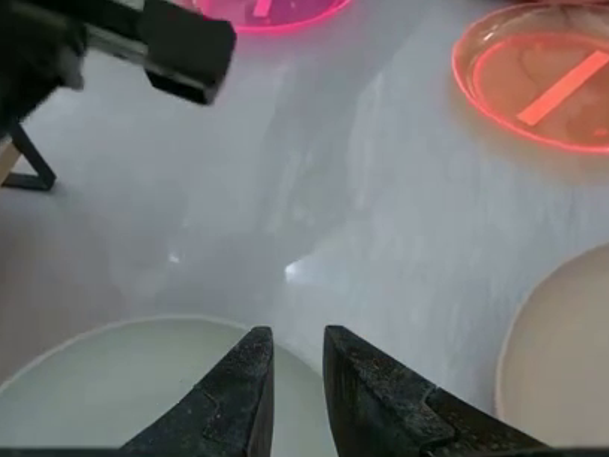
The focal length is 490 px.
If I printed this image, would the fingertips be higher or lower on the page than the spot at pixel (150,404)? Higher.
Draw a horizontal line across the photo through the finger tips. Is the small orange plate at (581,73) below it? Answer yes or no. No.
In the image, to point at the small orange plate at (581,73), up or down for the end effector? Up.
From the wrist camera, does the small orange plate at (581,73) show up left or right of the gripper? Right.
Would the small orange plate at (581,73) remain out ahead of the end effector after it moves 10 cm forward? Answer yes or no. Yes.
